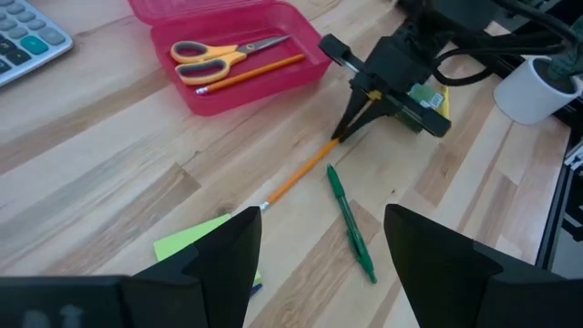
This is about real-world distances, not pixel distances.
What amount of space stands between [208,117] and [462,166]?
14.47 inches

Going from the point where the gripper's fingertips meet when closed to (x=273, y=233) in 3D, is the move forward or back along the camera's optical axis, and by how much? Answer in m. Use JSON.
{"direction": "forward", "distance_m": 0.208}

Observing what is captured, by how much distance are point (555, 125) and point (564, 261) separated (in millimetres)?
283

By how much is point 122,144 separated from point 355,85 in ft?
0.89

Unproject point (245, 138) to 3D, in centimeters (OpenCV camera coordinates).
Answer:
(-6.1, -3.6, 36.6)

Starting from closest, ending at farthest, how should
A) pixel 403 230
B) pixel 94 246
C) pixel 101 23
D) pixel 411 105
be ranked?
pixel 403 230 < pixel 94 246 < pixel 411 105 < pixel 101 23

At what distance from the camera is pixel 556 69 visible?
1.539 ft

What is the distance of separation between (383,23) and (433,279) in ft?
1.96

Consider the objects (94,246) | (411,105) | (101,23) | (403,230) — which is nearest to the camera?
(403,230)

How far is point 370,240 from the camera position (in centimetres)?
34.1

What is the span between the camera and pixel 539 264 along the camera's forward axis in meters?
0.38

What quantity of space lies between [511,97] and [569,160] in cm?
14.4

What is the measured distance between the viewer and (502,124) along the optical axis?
0.51 meters

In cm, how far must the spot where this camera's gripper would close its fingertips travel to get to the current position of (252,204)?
22.6

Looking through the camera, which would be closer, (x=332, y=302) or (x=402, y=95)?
(x=332, y=302)

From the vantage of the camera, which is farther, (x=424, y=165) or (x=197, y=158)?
(x=424, y=165)

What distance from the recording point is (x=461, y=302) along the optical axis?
65 millimetres

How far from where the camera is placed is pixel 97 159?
1.011ft

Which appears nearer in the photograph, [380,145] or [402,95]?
[402,95]

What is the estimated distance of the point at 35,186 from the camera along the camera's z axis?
28.1cm

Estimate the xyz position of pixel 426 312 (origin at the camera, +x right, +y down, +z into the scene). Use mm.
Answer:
(36, 39, 79)

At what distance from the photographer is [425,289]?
79 millimetres

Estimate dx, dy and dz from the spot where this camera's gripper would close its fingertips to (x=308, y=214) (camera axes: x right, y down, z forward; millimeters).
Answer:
(6, 35, 228)

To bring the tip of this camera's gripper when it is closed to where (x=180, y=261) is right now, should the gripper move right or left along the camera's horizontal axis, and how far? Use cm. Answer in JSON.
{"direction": "left", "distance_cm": 3.5}

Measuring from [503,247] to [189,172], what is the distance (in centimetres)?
40.6

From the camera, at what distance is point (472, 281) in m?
0.06

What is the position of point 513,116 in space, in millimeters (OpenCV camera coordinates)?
(388, -91, 518)
